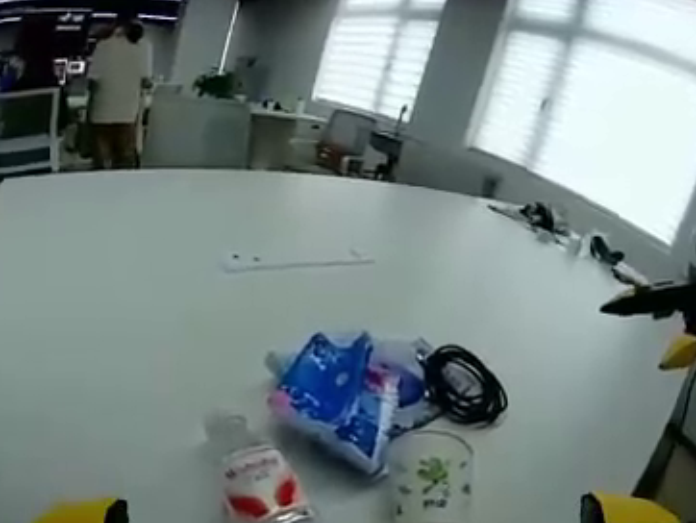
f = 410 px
range offset the blue-and-white plastic snack packet at pixel [339, 395] behind the red label at pixel [260, 483] ... 0.121 meters
range offset the surface at [408, 127] behind the large white rounded table at pixel [112, 310] ... 3.071 meters
range offset the surface at [285, 16] behind the surface at [283, 156] ... 1.675 meters
range offset the surface at [650, 133] behind the surface at [227, 281] ... 1.349 meters
distance from camera to the surface at [652, 337] ... 0.843 meters
the surface at [562, 279] distance to camera ... 1.016 meters
